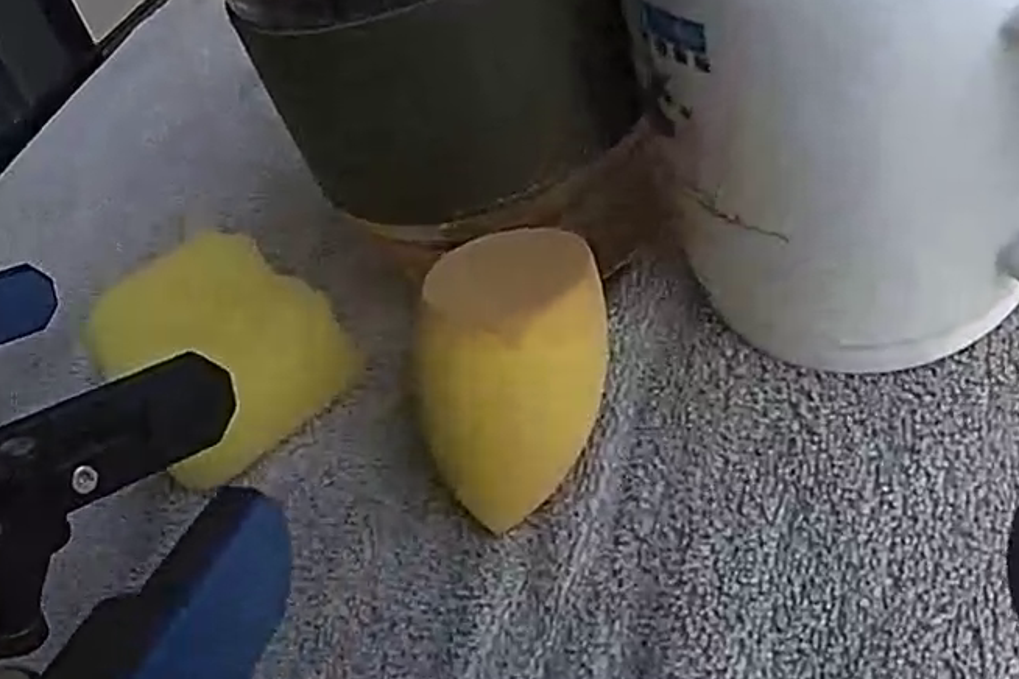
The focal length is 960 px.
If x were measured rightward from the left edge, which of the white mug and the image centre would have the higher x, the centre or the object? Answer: the object
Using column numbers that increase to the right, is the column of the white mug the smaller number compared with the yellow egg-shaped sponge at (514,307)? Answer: no
